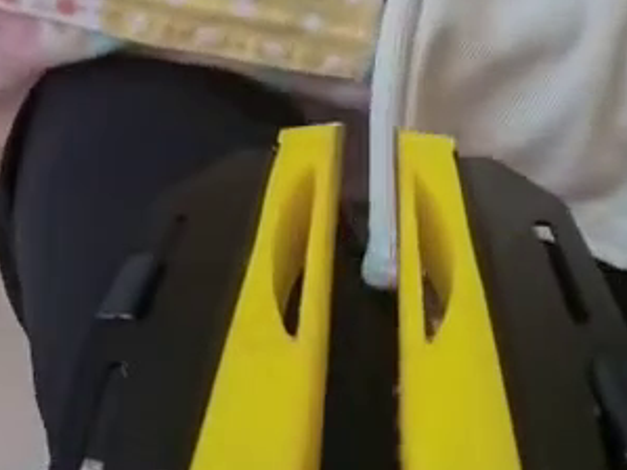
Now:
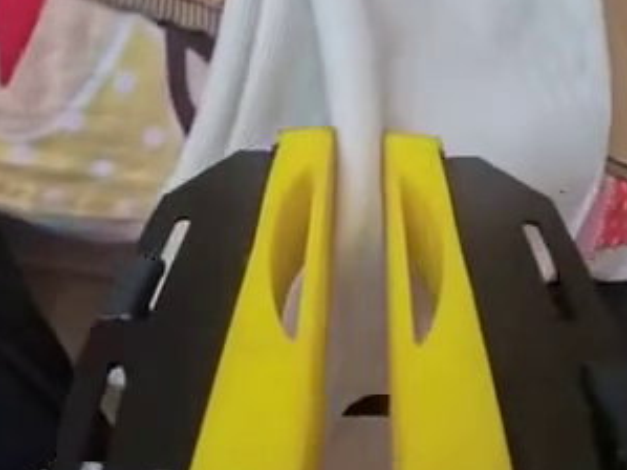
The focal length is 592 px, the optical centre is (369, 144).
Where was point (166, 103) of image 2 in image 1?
out of view
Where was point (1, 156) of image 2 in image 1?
[228, 10]
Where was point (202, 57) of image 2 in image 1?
out of view
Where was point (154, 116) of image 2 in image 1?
out of view
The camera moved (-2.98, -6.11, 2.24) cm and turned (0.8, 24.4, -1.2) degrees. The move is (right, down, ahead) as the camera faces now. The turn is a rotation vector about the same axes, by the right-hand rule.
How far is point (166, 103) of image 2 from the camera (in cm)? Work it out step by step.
Match in image 1: out of view, so can't triangulate
Depth by eye ≈ 20.8 cm
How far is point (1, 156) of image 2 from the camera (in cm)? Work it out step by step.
Match in image 1: (228, 10)
Lens distortion: too large to triangulate
Depth by eye ≈ 17.9 cm
